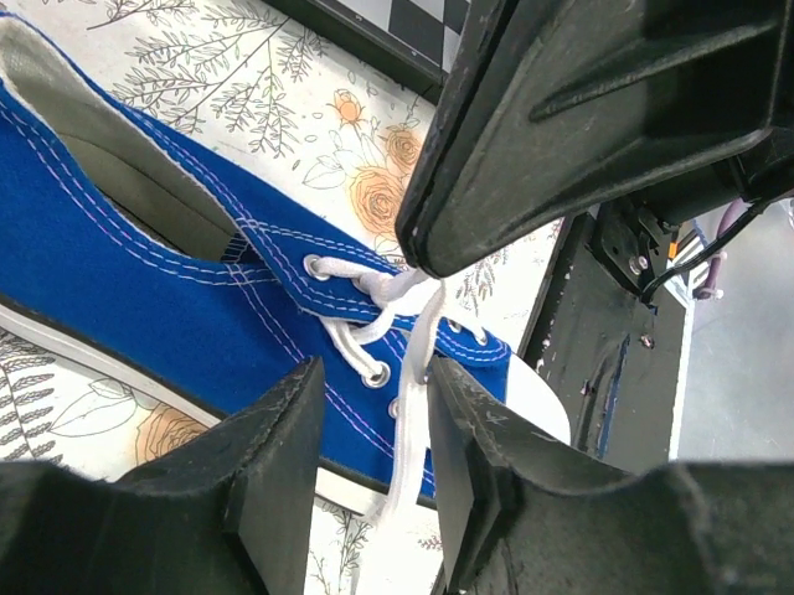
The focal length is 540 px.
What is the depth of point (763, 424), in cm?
43.1
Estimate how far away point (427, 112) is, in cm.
31.4
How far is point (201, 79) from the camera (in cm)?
23.2
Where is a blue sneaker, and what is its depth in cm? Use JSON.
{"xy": [109, 241], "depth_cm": 13.5}
